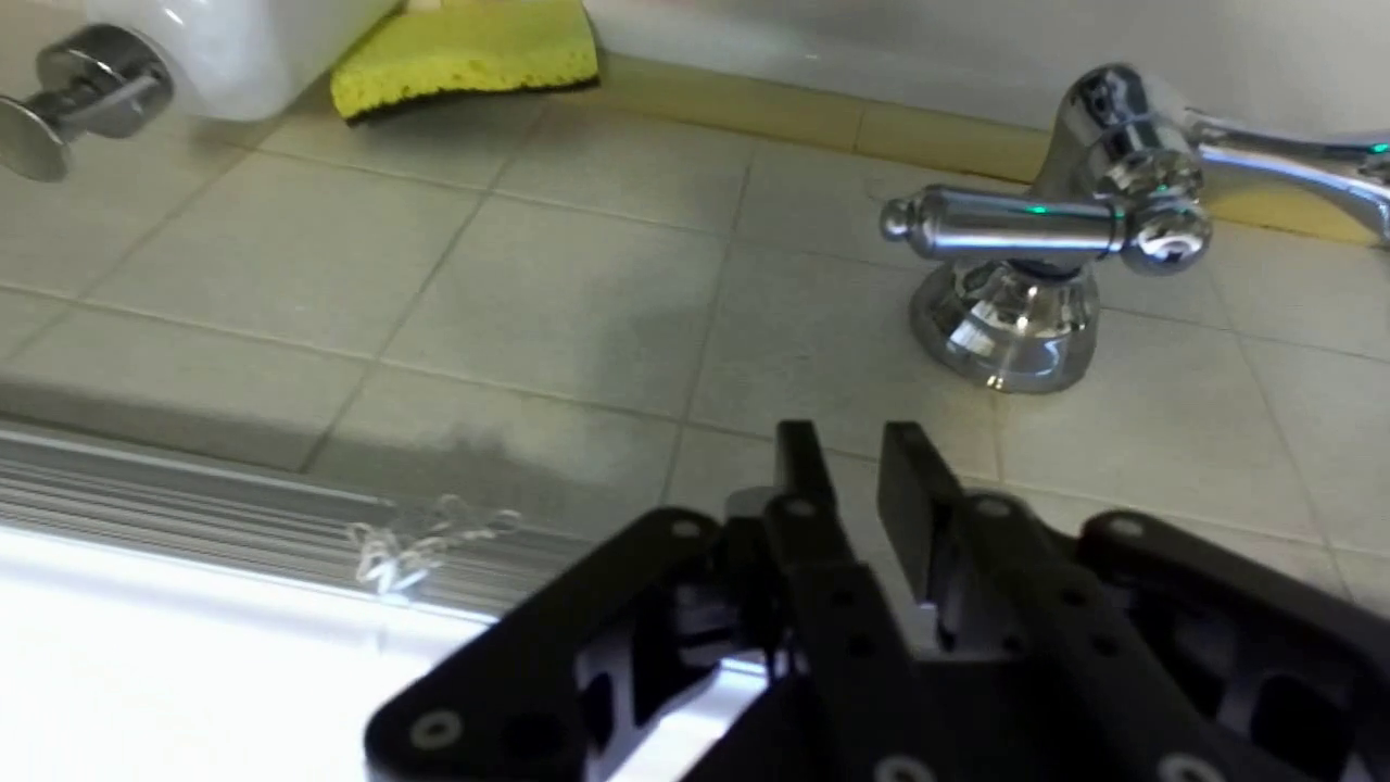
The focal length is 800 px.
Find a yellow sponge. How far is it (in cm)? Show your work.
Position in the image: (484, 45)
Endpoints: (333, 71), (590, 32)
Span in pixels = sqrt((590 - 333)^2 + (71 - 32)^2) = 260 px
Physical span ≈ 11.2 cm
Distance from the camera = focal length * physical span / span in pixels = 800 * 11.2 / 260 = 34.5 cm
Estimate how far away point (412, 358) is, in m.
0.28
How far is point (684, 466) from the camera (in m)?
0.26
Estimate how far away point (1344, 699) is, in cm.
9.3
